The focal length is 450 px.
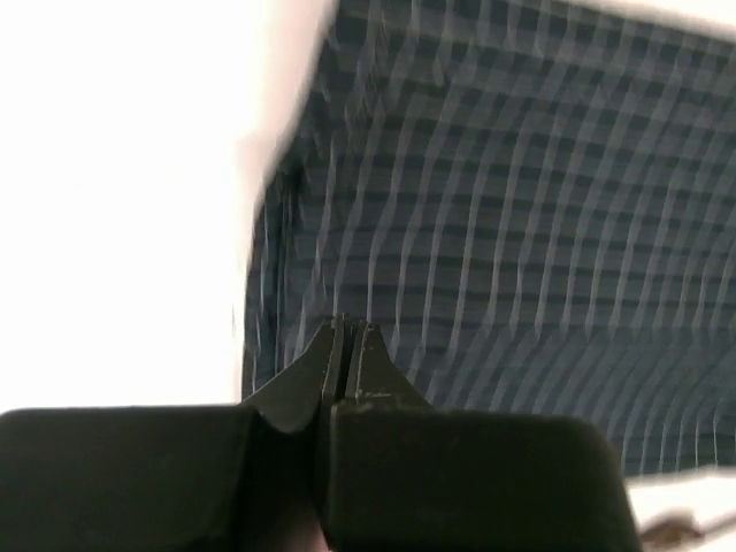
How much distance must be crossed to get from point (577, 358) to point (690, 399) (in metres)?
0.12

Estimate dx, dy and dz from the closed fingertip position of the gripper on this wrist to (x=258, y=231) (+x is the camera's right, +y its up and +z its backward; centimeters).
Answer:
(-4.4, 3.9, -5.8)

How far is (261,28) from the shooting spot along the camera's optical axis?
17.6 centimetres

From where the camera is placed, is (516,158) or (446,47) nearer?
(446,47)

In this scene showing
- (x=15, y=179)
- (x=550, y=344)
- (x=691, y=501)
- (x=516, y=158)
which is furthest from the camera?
(x=691, y=501)

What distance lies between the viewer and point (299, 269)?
0.21 metres

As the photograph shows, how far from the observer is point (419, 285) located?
0.765ft

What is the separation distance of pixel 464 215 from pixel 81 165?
16.9cm

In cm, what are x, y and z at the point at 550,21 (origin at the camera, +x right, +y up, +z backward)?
(7.7, 11.0, -18.9)

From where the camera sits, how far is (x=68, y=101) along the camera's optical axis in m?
0.17

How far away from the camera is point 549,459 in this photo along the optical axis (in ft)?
0.10

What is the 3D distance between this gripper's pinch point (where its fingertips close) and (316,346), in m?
0.03

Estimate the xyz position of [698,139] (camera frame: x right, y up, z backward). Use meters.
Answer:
(0.174, 0.074, -0.235)

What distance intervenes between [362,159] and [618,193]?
14.1 cm

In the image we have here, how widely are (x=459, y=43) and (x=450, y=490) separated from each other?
0.633ft

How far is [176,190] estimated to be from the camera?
0.636ft

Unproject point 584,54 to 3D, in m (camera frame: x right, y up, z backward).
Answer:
(0.097, 0.101, -0.200)

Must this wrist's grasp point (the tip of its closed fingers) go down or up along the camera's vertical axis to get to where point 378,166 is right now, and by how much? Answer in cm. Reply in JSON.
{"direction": "up", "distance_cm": 6.7}

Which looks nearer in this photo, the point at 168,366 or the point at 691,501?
the point at 168,366

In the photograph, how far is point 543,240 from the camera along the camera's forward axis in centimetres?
24.0

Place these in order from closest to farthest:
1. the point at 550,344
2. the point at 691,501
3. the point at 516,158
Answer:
1. the point at 516,158
2. the point at 550,344
3. the point at 691,501

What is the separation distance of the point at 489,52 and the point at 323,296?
131mm

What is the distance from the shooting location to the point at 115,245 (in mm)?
198

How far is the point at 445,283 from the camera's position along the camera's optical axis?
0.24 meters

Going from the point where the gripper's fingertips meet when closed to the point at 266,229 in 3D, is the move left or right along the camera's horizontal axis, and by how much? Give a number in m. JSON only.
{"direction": "left", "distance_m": 0.040}

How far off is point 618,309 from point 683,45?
143 millimetres

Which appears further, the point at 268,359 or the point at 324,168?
the point at 268,359
